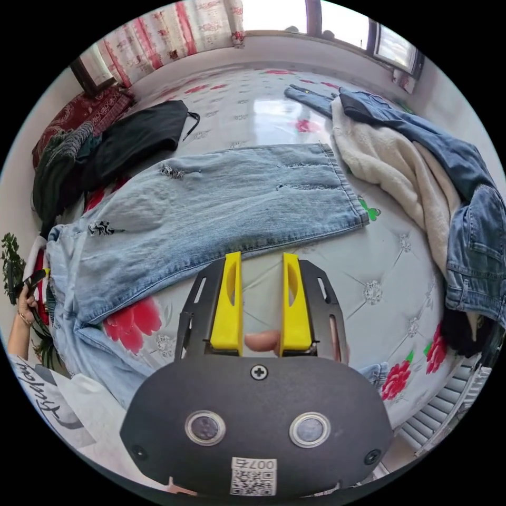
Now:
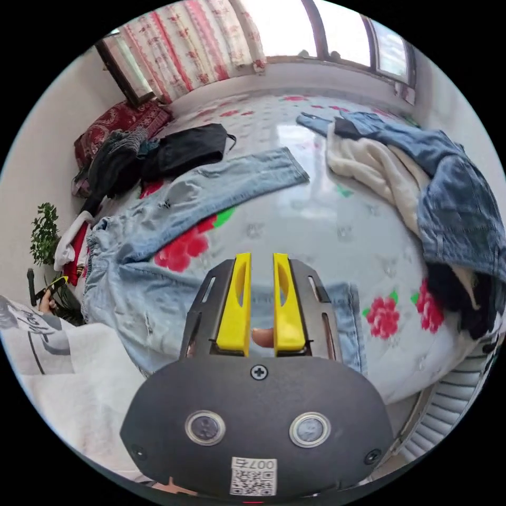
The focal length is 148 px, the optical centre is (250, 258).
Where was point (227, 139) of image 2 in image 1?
[188, 119]
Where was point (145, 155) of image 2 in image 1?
[87, 157]
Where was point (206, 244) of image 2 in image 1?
[157, 314]
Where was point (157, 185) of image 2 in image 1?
[99, 195]
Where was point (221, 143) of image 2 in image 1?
[176, 125]
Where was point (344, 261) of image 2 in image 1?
[367, 335]
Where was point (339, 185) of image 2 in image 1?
[362, 198]
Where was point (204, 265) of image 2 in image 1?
[161, 349]
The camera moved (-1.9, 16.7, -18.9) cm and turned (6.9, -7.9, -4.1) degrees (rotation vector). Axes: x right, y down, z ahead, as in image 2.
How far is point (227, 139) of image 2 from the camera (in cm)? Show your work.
Match in image 1: (188, 119)
Lens distortion: too large to triangulate
Depth by eye ≈ 69.1 cm
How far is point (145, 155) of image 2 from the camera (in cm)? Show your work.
Match in image 1: (87, 157)
Lens distortion: too large to triangulate
Depth by eye ≈ 65.9 cm
